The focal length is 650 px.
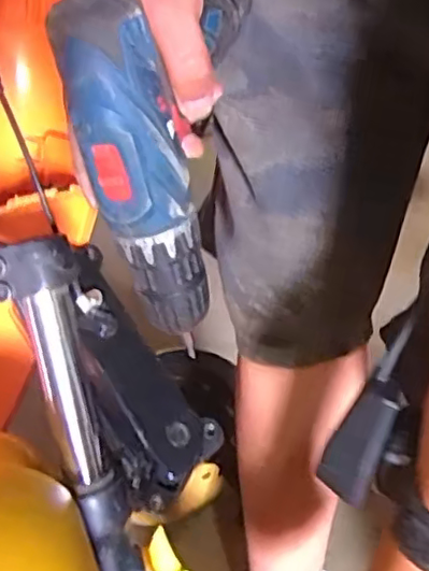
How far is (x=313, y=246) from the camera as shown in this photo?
0.457 m

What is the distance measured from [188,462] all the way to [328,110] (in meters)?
0.246

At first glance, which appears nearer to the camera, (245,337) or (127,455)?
(127,455)

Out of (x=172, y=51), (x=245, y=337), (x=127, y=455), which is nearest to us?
(x=172, y=51)

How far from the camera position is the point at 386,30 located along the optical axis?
1.269ft

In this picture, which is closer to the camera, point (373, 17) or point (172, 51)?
point (172, 51)

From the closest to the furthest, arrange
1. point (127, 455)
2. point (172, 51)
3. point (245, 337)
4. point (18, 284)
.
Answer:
point (172, 51), point (18, 284), point (127, 455), point (245, 337)

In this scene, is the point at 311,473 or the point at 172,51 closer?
the point at 172,51

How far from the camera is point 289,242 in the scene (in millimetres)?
453

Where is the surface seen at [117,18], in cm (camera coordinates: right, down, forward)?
(-4.2, -11.6, 27.0)

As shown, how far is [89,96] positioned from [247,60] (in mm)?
186

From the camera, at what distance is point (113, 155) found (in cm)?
29.8

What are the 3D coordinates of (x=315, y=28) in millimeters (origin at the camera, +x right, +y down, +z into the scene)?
(68, -172, 411)

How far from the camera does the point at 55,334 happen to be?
1.275 feet

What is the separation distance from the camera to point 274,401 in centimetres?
54.0

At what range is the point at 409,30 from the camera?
0.379m

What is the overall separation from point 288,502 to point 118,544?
0.211m

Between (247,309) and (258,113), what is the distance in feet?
0.510

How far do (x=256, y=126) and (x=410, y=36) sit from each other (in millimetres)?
120

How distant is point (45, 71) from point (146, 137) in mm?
243

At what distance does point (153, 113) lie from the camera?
29.6cm

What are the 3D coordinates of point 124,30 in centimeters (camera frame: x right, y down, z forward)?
(-3.9, -11.2, 27.3)

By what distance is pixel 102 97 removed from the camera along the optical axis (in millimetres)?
282
